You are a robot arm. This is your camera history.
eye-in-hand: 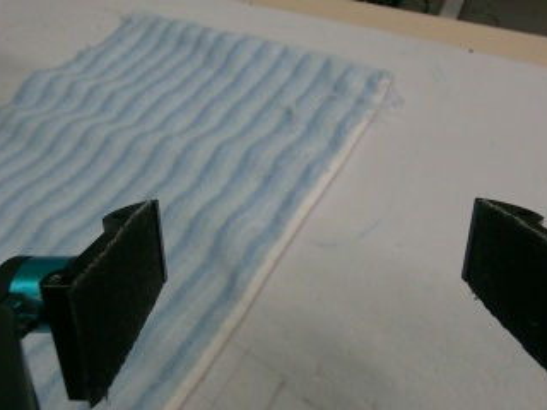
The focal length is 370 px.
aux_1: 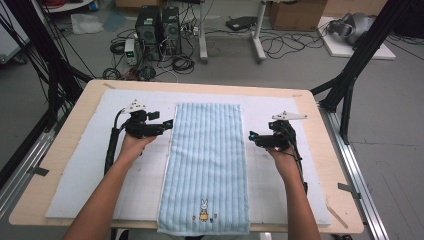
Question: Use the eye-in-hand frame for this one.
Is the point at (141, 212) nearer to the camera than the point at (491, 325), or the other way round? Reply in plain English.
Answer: The point at (141, 212) is in front.

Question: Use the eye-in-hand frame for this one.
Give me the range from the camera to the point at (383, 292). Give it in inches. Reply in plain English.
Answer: Depth: 7 inches.

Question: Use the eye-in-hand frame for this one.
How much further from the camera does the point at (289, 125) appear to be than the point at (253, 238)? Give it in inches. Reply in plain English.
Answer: It's 2 inches farther away.

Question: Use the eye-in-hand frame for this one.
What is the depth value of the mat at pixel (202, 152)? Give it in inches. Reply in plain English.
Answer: 9 inches.

